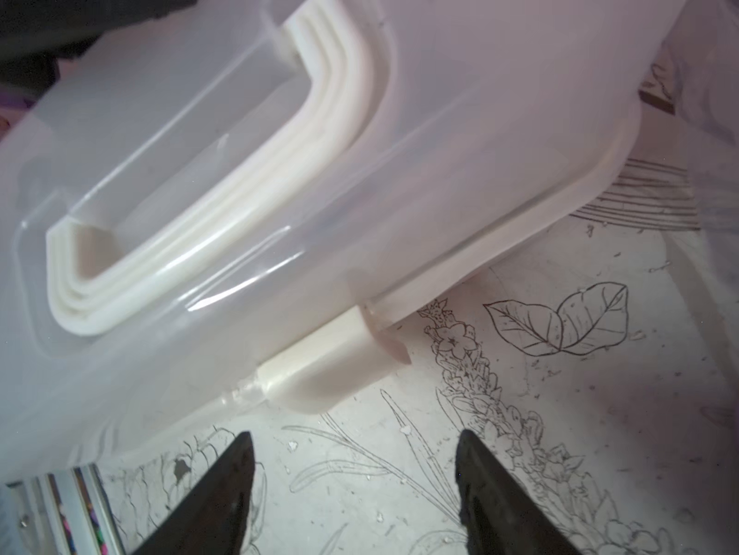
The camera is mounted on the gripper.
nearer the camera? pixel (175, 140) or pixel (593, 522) pixel (175, 140)
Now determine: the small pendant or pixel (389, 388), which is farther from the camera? not in frame
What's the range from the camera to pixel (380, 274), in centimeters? 10
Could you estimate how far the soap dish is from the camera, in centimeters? can't see any soap dish
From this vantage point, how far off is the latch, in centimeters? 11
